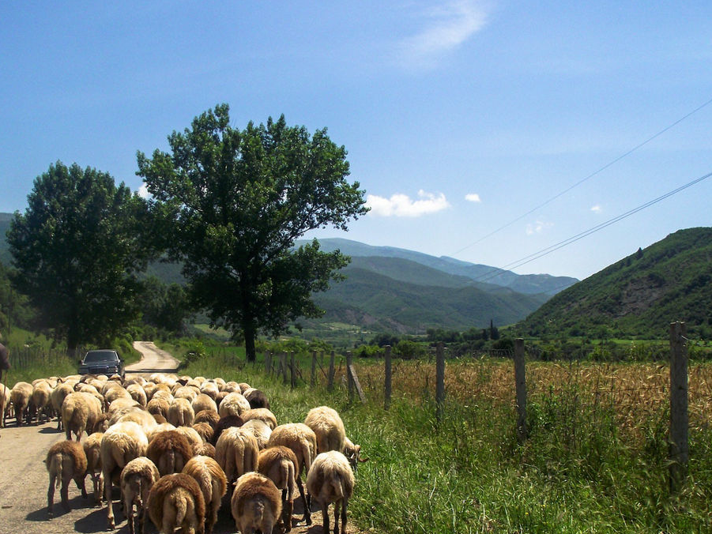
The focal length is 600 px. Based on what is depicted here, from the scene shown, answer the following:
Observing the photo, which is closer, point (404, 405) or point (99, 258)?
point (404, 405)

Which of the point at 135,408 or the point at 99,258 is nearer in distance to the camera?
the point at 135,408

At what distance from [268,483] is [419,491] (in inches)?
64.3

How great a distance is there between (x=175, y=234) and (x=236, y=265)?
3.87m

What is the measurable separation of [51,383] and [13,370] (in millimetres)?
9123

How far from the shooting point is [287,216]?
3431cm

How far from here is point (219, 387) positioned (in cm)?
1488

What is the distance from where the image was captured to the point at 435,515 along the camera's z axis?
5.47m

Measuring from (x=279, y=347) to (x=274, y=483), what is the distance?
124 feet

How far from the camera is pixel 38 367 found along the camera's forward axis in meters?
26.3

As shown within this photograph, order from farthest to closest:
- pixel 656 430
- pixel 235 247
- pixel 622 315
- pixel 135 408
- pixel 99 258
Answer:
pixel 99 258
pixel 235 247
pixel 622 315
pixel 135 408
pixel 656 430

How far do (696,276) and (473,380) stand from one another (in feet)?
62.1

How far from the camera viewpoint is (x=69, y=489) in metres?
8.07

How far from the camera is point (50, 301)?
46683 millimetres

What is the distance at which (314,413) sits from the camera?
8.17 m

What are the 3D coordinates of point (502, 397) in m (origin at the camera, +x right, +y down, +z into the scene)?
(2.24, 2.00, 9.24)

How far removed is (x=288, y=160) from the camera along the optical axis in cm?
3547

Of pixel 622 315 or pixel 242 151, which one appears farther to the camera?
pixel 242 151

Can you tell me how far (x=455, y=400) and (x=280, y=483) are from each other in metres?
3.68

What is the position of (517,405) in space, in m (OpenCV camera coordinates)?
(1.96, 1.68, 7.32)

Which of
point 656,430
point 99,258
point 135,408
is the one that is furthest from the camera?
point 99,258

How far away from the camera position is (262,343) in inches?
1925

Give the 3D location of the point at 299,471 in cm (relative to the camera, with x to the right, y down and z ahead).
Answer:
(-65, 234, 681)
